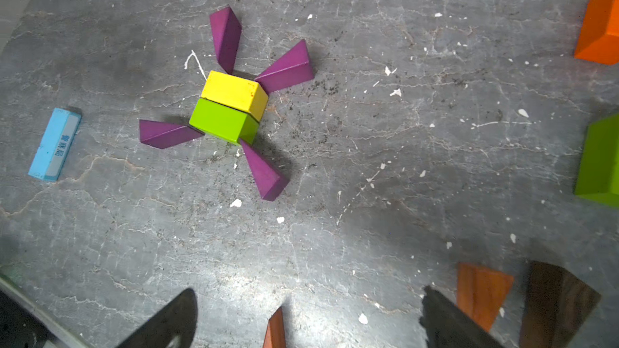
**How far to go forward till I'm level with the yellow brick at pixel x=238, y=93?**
17.6 cm

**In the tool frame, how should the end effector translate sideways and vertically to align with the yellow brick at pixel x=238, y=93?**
left: 7.9 cm and up: 4.9 cm

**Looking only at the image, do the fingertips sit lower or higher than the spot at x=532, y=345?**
higher

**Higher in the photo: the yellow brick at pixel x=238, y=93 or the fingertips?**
the yellow brick at pixel x=238, y=93

